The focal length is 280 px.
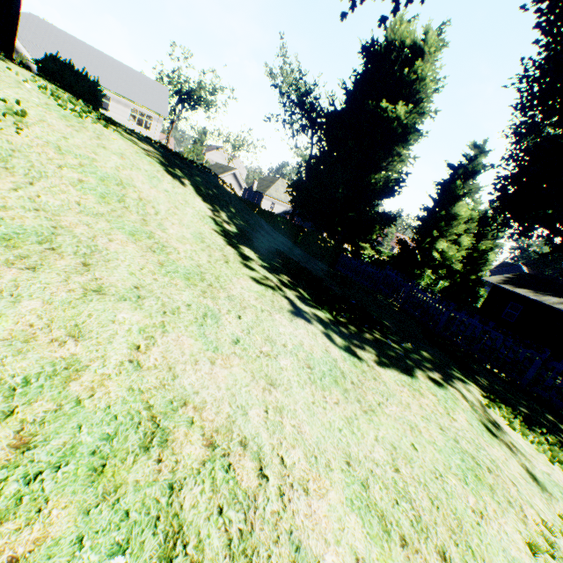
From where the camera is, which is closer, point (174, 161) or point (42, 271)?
point (42, 271)

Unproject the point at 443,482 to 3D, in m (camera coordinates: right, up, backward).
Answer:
(1.28, -1.59, -2.22)

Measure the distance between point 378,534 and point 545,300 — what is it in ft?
98.4

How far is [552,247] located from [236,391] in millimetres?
29452

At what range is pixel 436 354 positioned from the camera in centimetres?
578

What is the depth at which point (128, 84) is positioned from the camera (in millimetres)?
37250

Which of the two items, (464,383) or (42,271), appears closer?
(42,271)

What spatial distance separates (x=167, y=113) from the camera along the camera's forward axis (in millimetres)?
39406

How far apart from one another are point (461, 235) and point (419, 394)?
36.8 meters

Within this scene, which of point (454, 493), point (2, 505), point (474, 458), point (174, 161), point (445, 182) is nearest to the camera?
point (2, 505)

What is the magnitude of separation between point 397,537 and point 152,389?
5.44 feet

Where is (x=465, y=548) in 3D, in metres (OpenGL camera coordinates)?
(1.17, -1.70, -1.79)

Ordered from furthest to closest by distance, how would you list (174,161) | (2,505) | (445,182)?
(445,182) → (174,161) → (2,505)

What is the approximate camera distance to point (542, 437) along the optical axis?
4527 mm

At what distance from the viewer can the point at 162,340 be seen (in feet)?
6.80

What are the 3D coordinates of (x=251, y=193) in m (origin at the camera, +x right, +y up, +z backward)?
(-6.53, 19.03, -60.59)

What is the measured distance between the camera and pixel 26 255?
6.98 feet

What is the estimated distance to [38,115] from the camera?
440 centimetres

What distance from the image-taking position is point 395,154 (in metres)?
28.6

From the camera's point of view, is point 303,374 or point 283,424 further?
point 303,374

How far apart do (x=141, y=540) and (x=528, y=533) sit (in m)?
2.83

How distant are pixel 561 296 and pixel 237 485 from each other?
3306 centimetres

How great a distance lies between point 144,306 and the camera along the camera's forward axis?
2.29 meters
